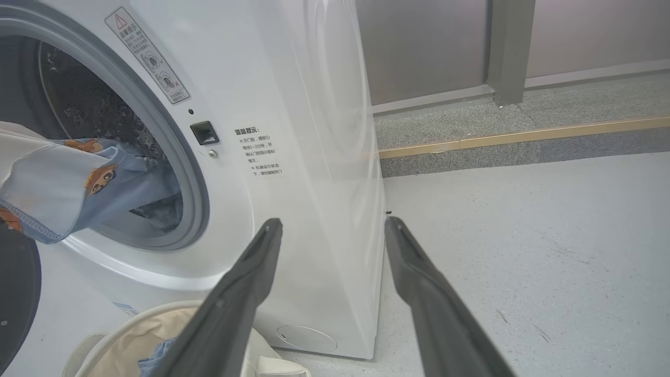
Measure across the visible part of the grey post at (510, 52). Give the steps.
Actual size ≈ 12.5 cm
Edge pixels: (490, 51), (528, 53)
Apparent size = sqrt((528 - 490)^2 + (53 - 51)^2) = 38 px
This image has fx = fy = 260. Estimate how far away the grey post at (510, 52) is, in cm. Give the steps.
Distance from the camera = focal length * actual size / apparent size = 260 * 12.5 / 38 = 85.5 cm
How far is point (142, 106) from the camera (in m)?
0.25
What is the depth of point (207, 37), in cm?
18.5
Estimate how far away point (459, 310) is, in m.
0.07
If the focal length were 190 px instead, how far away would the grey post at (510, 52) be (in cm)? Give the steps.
Distance from the camera = focal length * actual size / apparent size = 190 * 12.5 / 38 = 62.5 cm
